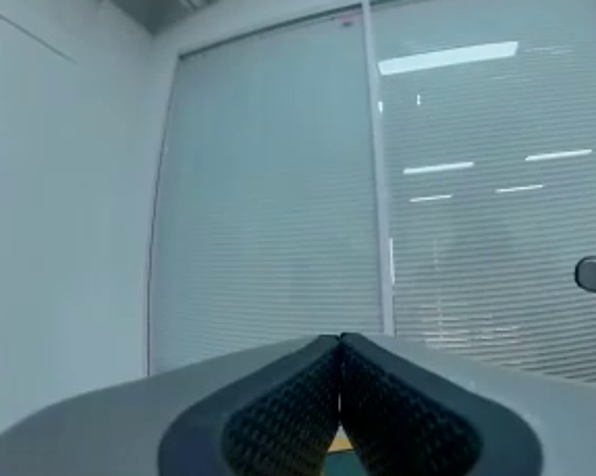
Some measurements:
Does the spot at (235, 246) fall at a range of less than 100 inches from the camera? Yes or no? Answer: Yes.
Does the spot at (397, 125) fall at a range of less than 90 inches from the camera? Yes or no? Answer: Yes.
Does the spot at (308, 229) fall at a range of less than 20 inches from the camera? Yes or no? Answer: No.
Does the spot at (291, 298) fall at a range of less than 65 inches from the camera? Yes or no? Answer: Yes.
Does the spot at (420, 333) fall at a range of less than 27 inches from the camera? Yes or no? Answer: No.
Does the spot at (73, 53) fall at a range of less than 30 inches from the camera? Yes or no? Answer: No.
